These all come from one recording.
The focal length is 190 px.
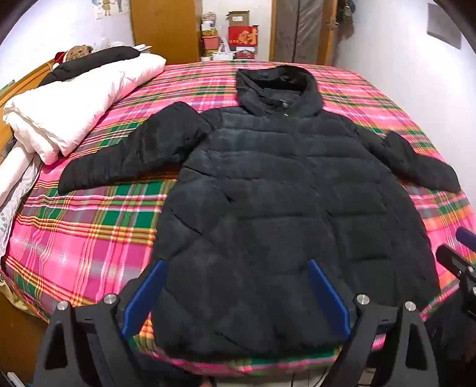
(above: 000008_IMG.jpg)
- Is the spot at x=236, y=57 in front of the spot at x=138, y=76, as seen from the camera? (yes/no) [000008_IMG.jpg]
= no
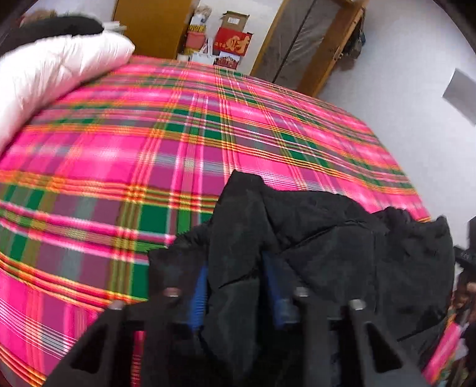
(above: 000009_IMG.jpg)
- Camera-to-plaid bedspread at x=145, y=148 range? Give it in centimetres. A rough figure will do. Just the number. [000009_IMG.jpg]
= 28
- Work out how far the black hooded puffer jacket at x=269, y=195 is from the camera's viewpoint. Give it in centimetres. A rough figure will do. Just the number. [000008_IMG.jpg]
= 27
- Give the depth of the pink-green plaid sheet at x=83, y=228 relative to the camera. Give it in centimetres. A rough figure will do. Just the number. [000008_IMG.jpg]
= 26
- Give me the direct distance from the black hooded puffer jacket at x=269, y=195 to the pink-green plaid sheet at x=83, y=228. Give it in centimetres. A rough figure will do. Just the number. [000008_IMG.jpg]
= 34
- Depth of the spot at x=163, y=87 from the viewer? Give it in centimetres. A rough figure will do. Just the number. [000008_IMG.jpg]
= 70
